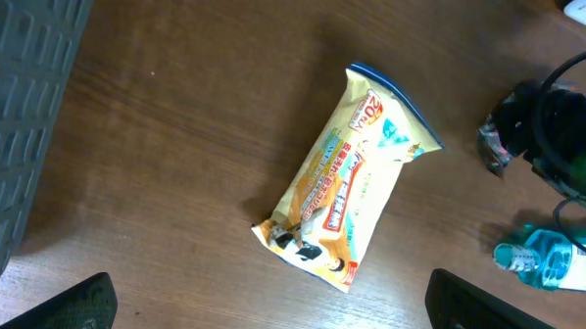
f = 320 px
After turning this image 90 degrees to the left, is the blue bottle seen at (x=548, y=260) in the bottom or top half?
top

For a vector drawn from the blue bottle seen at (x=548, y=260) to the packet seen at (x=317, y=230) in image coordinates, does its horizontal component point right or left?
left

